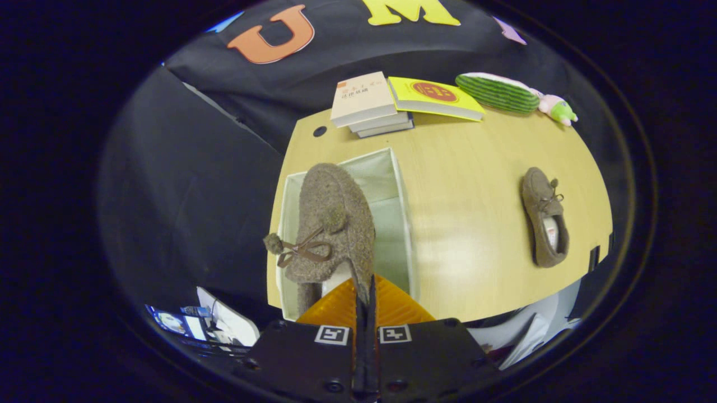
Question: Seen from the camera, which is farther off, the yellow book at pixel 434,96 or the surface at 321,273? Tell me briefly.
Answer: The yellow book at pixel 434,96 is further away.

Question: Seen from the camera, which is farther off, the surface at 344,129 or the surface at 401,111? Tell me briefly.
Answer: The surface at 344,129 is further away.

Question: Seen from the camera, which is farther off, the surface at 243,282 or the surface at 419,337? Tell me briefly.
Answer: The surface at 243,282 is further away.

